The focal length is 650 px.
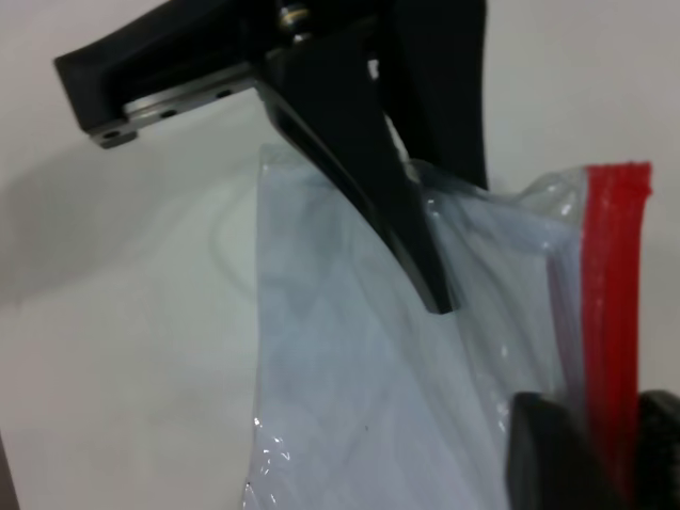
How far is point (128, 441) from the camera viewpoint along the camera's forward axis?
364 mm

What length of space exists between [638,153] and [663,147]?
0.012m

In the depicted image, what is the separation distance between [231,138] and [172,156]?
45mm

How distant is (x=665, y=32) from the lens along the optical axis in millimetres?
377

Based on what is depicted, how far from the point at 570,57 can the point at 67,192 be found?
34.9 centimetres

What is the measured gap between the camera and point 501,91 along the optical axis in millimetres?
394

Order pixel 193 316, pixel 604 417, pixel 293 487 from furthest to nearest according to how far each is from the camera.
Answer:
pixel 193 316 → pixel 293 487 → pixel 604 417

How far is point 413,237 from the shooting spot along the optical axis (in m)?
0.172

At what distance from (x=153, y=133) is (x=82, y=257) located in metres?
0.102

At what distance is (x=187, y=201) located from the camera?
431 millimetres

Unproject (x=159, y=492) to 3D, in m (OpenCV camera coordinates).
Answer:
(-0.096, 0.126, 0.345)

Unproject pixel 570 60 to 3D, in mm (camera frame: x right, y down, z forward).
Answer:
(136, -115, 388)

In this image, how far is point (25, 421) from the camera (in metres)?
0.392

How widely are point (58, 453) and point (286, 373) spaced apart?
0.151 m

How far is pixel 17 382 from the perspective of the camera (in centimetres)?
40.7

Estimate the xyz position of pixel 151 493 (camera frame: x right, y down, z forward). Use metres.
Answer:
(-0.100, 0.127, 0.346)

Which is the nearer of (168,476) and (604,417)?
(604,417)

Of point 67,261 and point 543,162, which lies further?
point 67,261

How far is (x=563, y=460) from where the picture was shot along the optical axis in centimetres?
10.0

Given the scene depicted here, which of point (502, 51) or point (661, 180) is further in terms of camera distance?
point (502, 51)

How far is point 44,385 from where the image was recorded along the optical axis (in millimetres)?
399

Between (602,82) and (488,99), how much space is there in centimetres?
6.3

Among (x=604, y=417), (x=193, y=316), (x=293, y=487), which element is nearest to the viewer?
(x=604, y=417)
